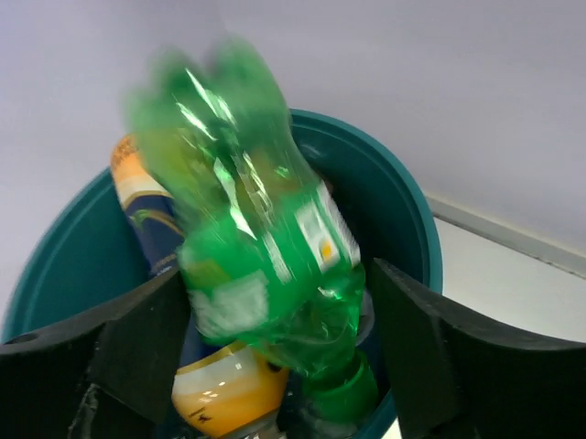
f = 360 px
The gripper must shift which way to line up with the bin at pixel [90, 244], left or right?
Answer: left
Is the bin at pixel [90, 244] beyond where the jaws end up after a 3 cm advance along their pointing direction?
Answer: yes
